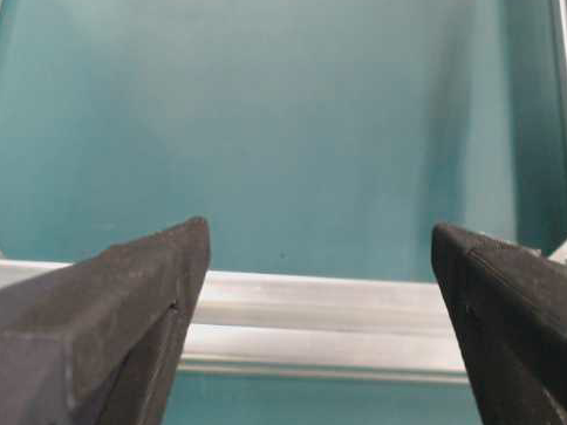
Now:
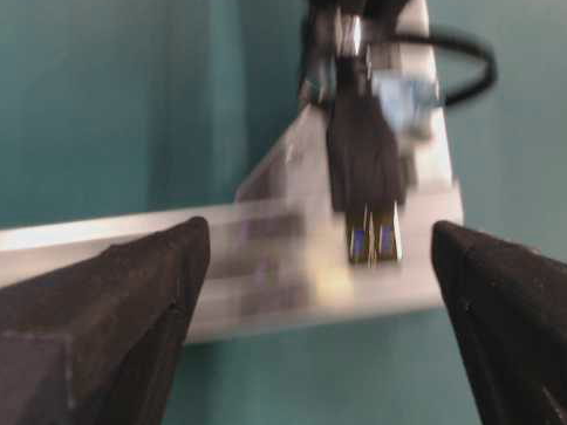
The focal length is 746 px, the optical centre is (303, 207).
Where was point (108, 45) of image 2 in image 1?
[419, 166]
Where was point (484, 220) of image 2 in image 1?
out of view
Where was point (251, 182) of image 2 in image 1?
hidden
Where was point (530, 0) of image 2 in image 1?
out of view
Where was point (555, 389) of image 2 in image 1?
on the gripper
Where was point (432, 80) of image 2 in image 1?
out of view
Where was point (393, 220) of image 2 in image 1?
moved
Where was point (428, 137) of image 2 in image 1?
out of view
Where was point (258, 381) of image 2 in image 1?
out of view
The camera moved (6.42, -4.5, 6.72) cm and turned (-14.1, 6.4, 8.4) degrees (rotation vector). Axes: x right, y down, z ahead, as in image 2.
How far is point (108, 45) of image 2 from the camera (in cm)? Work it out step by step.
Same point in image 1: (419, 166)
Lens distortion: small
With the camera's turn undone = (419, 166) rotated by (14.1, -6.4, -8.4) degrees = (317, -34)
Shift in x = 317 - 108 = 209 px
Pixels from centre = 317 - 303 = 14 px
Depth = (focal length * move right - pixels from centre * move ahead) / shift = (746 * 6.42 - 14 * 6.72) / 209 = (4789.32 - 94.08) / 209 = 4695.24 / 209 = 22.5 cm
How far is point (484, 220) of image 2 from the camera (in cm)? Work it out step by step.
Same point in image 1: out of view, so can't triangulate
Depth ~ 23.2 cm
